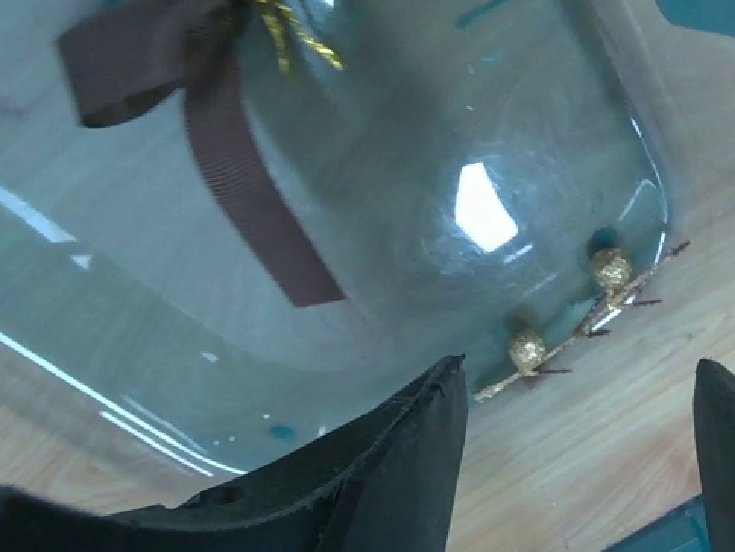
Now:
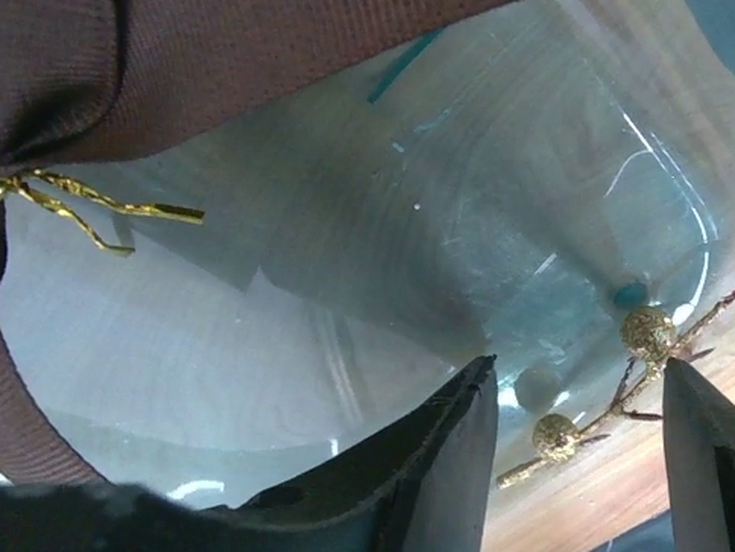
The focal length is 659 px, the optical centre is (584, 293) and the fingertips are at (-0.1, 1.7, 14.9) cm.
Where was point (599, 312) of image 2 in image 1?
[578, 250]
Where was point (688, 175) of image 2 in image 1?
[657, 141]
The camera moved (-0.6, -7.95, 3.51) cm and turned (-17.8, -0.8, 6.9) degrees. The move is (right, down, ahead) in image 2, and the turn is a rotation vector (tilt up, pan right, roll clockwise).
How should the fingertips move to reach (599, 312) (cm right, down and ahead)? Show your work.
Match in image 1: (578, 250)
Lens distortion: small
With the camera's turn undone = (578, 250) rotated by (17.8, 0.8, -6.9) degrees = (569, 34)
Shift in y = 34 − 312 = -278 px
Pixels from centre = 34 − 293 = -259 px
Depth = (focal length × move down − pixels from centre × move ahead) ÷ shift = (659 × (-7.95) − (-259) × 3.51) ÷ (-278) = (-5239.05 − (-909.09)) ÷ (-278) = -4329.96 ÷ (-278) = 15.6 cm
Right of the camera = (x − centre x) × depth ÷ focal length = (599 − 584) × 15.6 ÷ 659 = 0.4 cm
Down from the camera = (y − centre y) × depth ÷ focal length = (312 − 293) × 15.6 ÷ 659 = 0.4 cm
Offset = (right, down, depth) − fingertips = (0.4, 0.4, 15.6) − (-0.1, 1.7, 14.9) = (0.5, -1.3, 0.7) cm
Is that point where the fingertips would close? maybe
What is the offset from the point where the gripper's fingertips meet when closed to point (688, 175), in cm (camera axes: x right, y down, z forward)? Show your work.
Match in image 1: (657, 141)
Lens distortion: small
With the camera's turn undone = (657, 141) rotated by (17.8, 0.8, -6.9) degrees = (642, -110)
Shift in y = -110 − 175 = -285 px
Pixels from centre = -110 − 293 = -403 px
Depth = (focal length × move down − pixels from centre × move ahead) ÷ shift = (659 × (-7.95) − (-403) × 3.51) ÷ (-285) = (-5239.05 − (-1414.53)) ÷ (-285) = -3824.52 ÷ (-285) = 13.4 cm
Right of the camera = (x − centre x) × depth ÷ focal length = (688 − 584) × 13.4 ÷ 659 = 2.1 cm
Down from the camera = (y − centre y) × depth ÷ focal length = (175 − 293) × 13.4 ÷ 659 = -2.4 cm
Offset = (right, down, depth) − fingertips = (2.1, -2.4, 13.4) − (-0.1, 1.7, 14.9) = (2.2, -4.1, -1.5) cm
Is that point where the fingertips would close? no
